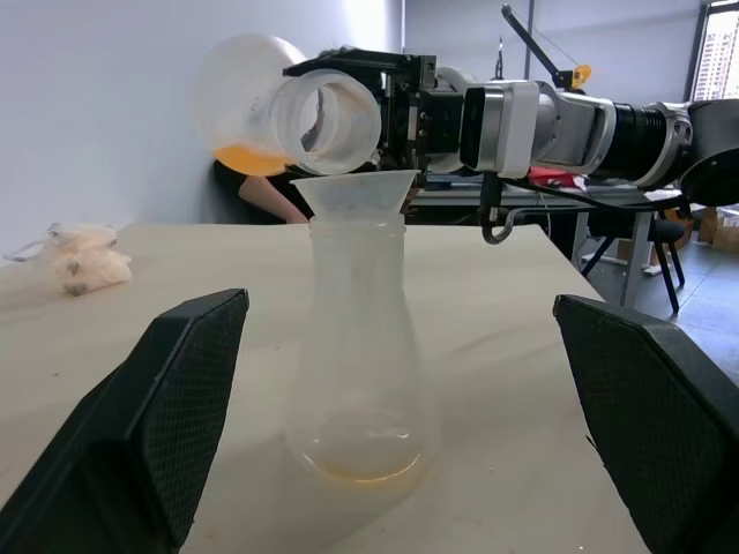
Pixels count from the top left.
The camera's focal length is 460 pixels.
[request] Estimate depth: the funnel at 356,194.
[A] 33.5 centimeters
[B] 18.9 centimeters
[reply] B
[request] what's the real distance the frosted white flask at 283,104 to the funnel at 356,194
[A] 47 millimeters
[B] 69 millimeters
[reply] B
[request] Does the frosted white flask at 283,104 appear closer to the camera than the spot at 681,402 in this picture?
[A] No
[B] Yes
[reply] A
